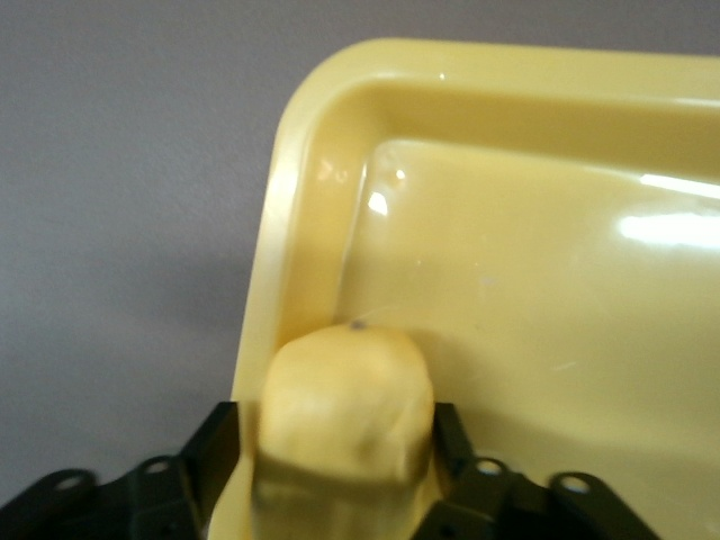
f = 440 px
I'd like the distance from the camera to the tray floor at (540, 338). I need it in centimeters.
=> 15.8 centimeters
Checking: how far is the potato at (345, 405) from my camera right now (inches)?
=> 5.6 inches
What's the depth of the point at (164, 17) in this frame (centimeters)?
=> 20.4 centimeters
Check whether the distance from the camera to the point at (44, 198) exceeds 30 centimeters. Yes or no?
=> no
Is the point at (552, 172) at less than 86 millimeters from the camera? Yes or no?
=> no
